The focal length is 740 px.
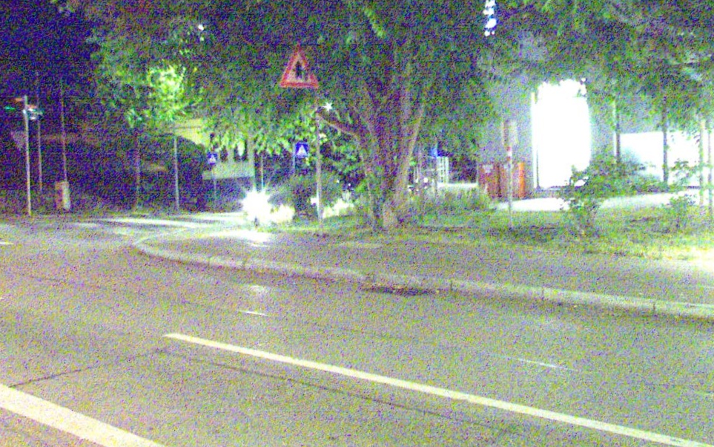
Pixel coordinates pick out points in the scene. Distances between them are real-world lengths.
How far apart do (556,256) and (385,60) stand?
4551 millimetres

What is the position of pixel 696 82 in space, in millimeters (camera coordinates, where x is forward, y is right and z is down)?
(10387, 4736, -1918)

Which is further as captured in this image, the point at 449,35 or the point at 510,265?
the point at 449,35

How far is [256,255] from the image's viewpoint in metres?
10.9

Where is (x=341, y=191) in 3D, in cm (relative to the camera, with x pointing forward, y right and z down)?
(2192, -47, -94)

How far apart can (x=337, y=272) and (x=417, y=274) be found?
112 cm

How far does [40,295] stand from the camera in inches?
336

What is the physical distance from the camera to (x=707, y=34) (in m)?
11.3

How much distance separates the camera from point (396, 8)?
9.57m

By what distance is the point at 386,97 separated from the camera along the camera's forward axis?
1247 centimetres

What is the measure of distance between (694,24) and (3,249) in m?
12.4

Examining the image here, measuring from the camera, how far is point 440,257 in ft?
32.9

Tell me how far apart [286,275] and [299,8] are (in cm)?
386

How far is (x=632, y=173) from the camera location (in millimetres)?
12457

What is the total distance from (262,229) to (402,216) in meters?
2.93

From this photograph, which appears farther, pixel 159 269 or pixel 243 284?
pixel 159 269

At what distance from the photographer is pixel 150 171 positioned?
37916mm

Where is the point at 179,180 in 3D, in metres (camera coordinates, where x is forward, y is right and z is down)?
(39.34, -9.56, -2.24)

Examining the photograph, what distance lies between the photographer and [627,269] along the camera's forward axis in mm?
8622

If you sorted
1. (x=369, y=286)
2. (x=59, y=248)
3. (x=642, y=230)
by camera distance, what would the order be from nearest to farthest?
(x=369, y=286)
(x=642, y=230)
(x=59, y=248)

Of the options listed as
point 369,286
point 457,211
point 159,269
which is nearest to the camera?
point 369,286

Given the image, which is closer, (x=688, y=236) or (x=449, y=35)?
(x=449, y=35)

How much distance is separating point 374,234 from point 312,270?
126 inches
